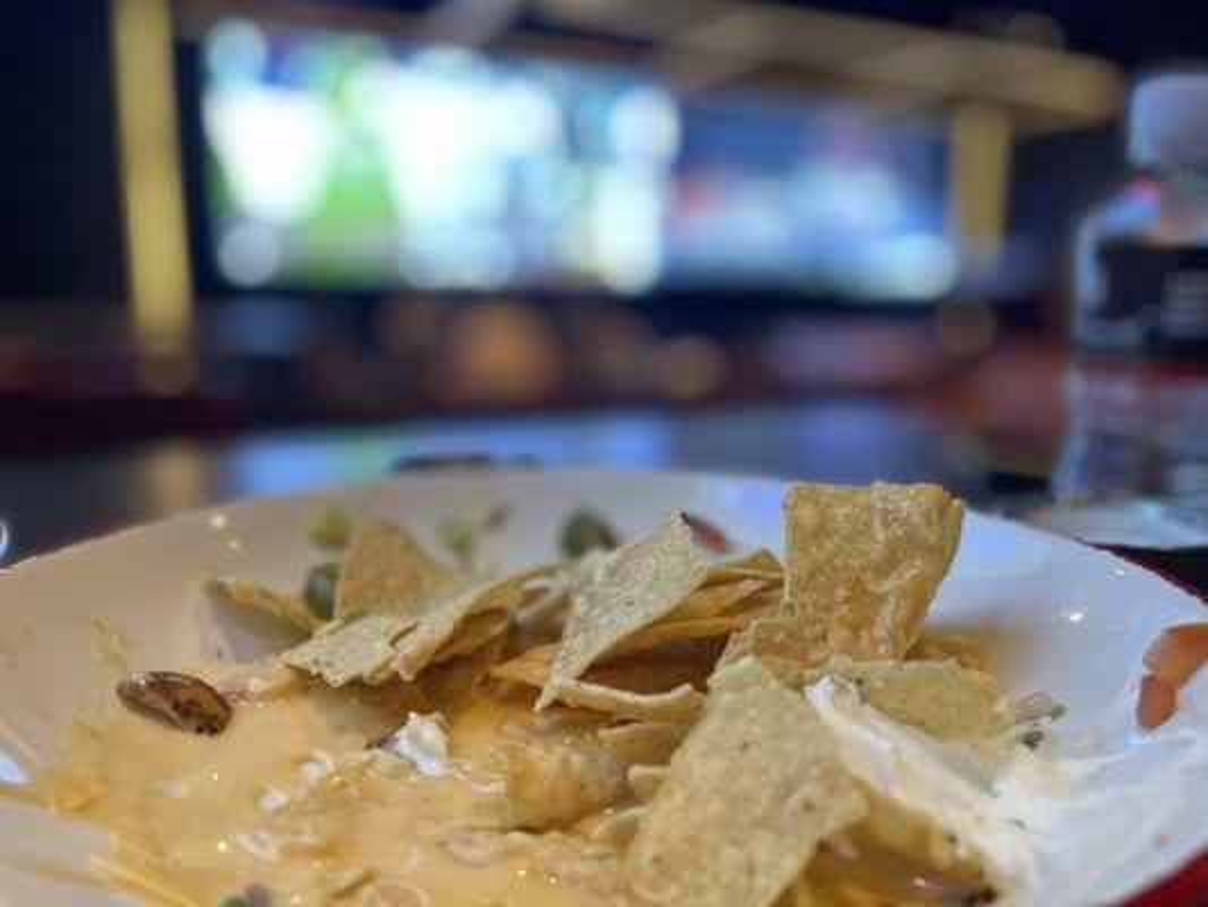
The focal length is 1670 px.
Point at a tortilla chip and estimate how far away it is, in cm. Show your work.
Position in the image: (624, 667)
Endpoints: (492, 672), (712, 665)
Apparent span = sqrt((712 - 492)**2 + (672 - 665)**2) = 220 px
Real span ~ 5.5 cm
Distance = focal length * real span / apparent span = 1670 * 5.5 / 220 = 41.8 cm
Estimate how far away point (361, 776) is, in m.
0.407
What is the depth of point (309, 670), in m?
0.419
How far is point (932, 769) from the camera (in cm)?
39.4
